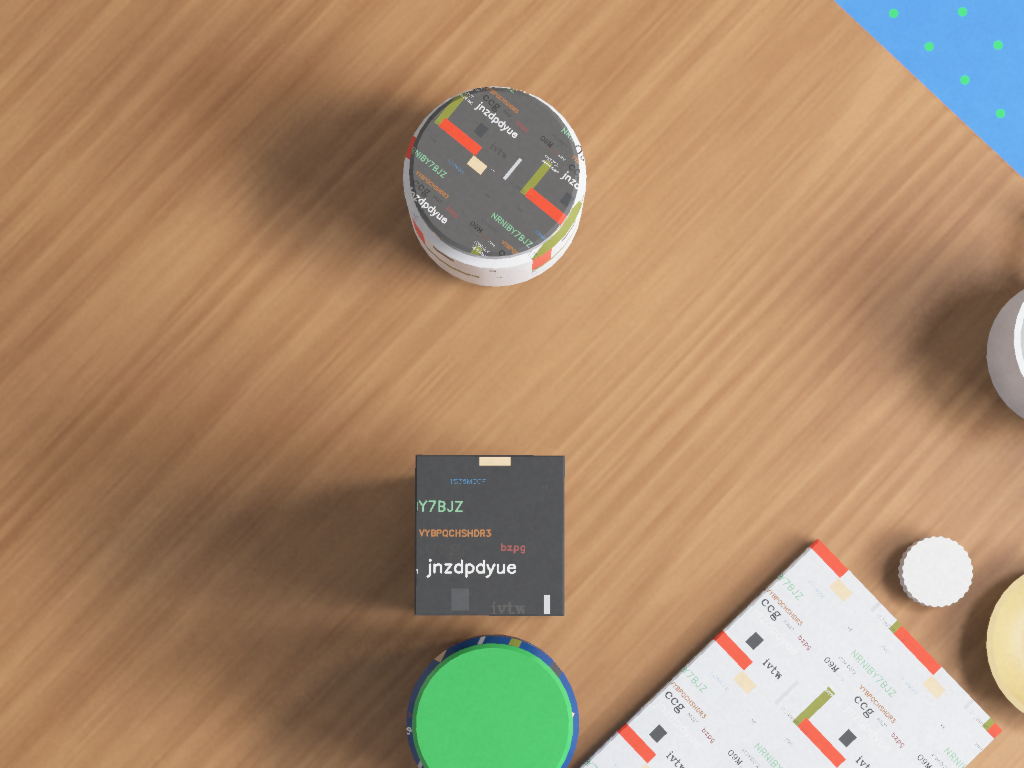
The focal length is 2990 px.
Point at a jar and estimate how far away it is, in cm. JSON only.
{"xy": [494, 185], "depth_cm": 138.6}
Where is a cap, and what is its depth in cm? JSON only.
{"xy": [935, 571], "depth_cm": 146.4}
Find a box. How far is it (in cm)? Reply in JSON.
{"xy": [489, 535], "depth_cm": 128.5}
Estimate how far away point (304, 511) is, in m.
1.48
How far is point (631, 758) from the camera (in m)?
1.46
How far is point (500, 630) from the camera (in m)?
1.48
